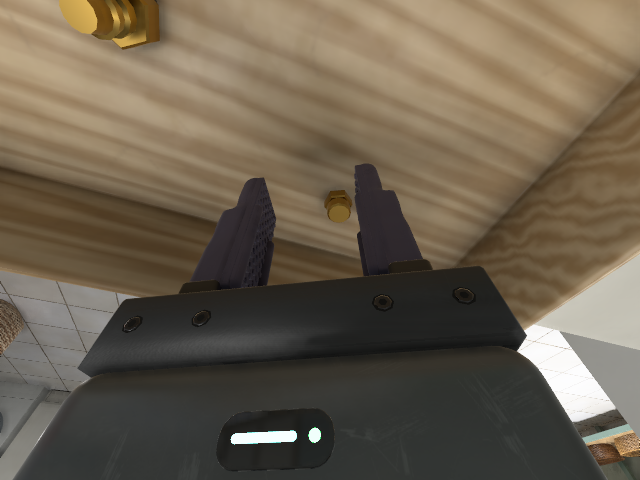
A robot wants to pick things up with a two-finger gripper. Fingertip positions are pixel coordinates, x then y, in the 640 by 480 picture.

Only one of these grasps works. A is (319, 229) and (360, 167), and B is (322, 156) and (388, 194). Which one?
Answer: A

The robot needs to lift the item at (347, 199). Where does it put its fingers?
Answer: [[311, 203], [364, 198]]

